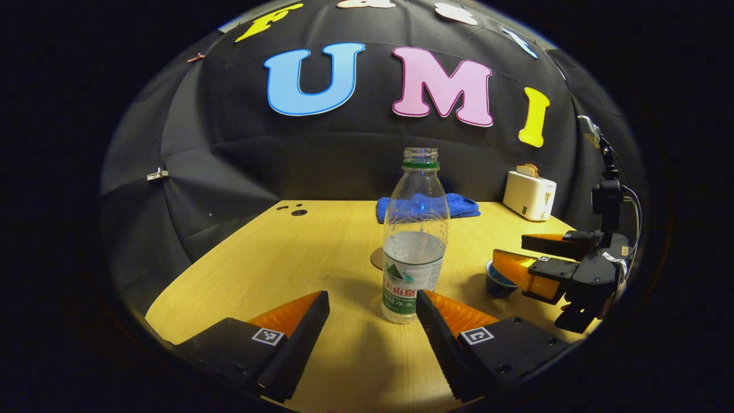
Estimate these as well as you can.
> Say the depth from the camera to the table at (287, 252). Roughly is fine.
34 centimetres
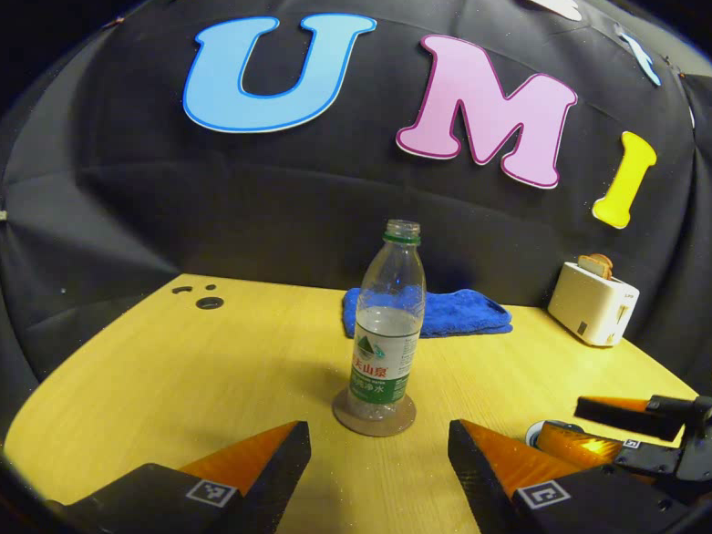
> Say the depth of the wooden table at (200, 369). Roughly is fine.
32 centimetres
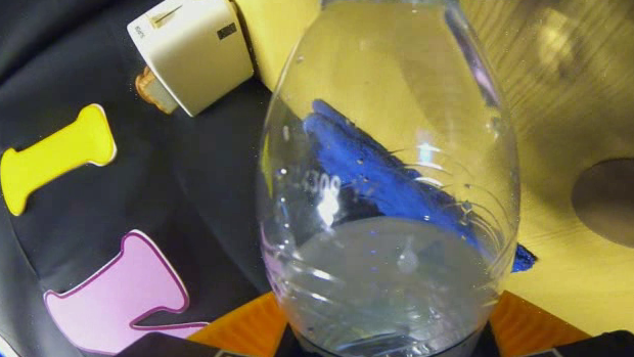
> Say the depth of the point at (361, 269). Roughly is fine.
8 centimetres
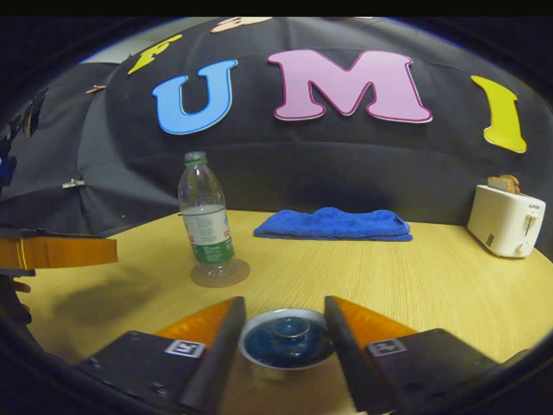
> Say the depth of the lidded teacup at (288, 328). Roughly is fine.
13 centimetres
